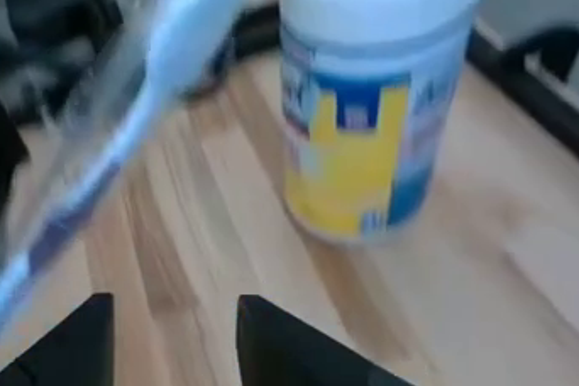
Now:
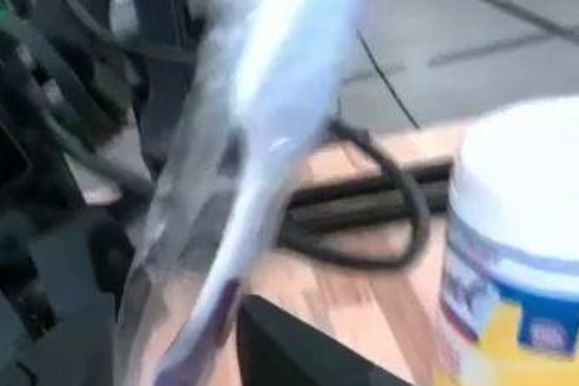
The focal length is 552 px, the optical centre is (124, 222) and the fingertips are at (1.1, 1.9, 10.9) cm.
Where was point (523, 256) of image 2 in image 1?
[336, 47]
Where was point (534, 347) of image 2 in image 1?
[348, 129]
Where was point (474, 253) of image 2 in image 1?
[299, 54]
